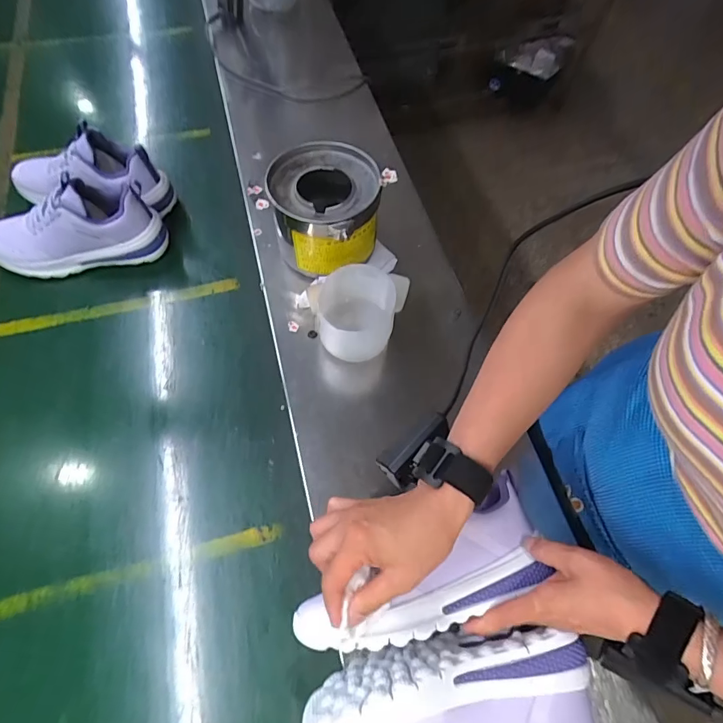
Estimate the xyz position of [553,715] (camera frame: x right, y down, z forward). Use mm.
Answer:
(148, 274, 332)

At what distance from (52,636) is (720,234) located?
2.059ft

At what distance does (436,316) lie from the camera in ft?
1.90

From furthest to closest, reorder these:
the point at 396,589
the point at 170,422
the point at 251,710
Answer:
the point at 170,422
the point at 251,710
the point at 396,589

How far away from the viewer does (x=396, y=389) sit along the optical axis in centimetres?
53.1

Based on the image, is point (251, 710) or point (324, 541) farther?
point (251, 710)

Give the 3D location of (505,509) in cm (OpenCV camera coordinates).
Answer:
(13.6, 14.0, 40.5)

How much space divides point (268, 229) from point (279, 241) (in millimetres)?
35

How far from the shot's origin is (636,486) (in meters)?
0.41

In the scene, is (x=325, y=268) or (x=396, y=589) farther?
(x=325, y=268)

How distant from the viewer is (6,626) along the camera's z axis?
42.5cm

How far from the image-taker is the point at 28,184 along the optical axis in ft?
2.07

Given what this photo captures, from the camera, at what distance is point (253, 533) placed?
47.1cm

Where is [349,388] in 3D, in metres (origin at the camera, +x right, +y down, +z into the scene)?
(-0.015, 0.033, 0.527)

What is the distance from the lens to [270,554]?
46.4cm

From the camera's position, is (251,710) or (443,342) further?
(443,342)

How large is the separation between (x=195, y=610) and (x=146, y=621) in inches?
1.87

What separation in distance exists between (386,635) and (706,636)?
0.21 meters

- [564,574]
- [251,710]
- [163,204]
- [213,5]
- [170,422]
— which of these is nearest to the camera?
[564,574]

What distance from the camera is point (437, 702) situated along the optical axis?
32.3 cm

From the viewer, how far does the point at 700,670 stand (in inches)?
10.85

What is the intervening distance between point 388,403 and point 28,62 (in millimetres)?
1018

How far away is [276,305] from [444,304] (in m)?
0.23
